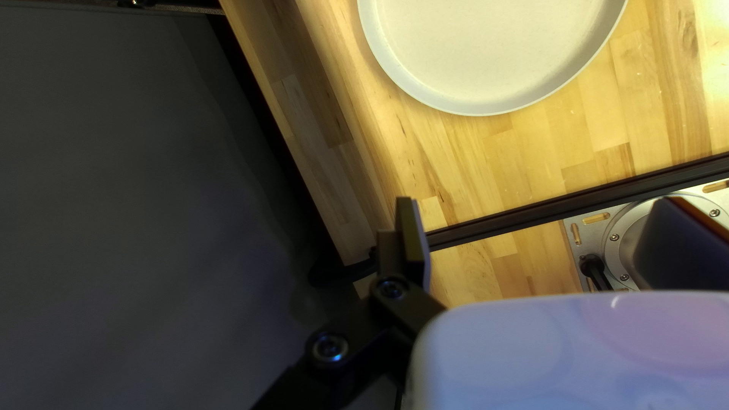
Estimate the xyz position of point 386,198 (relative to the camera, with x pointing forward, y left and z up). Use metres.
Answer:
(0.506, -0.026, 0.018)

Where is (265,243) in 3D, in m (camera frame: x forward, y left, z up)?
(0.586, 0.145, -0.044)

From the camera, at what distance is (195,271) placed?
1.476 feet

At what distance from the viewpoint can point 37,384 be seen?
285mm

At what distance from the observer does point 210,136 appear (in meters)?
0.55

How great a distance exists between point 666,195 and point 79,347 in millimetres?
570

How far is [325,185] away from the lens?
516mm

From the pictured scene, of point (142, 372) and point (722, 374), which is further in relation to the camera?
point (142, 372)

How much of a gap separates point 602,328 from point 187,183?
0.48 meters

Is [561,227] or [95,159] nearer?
[95,159]

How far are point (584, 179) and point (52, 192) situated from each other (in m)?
0.52

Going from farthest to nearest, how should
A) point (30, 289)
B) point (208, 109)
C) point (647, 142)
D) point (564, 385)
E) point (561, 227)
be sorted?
point (208, 109), point (561, 227), point (647, 142), point (30, 289), point (564, 385)

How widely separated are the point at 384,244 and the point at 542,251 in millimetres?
422

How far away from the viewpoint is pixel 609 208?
44.7 cm

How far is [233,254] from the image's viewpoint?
515 millimetres

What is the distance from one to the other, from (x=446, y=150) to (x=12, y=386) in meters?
0.43

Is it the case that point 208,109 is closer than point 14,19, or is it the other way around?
point 14,19

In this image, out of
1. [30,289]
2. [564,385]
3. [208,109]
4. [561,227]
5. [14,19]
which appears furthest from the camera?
[208,109]

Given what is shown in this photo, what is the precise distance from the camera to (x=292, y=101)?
1.577ft

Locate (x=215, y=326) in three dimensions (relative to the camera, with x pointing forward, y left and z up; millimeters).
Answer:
(453, 168, -128)

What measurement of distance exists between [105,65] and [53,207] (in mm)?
174

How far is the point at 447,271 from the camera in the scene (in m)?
0.53

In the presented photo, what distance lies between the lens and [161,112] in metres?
0.47
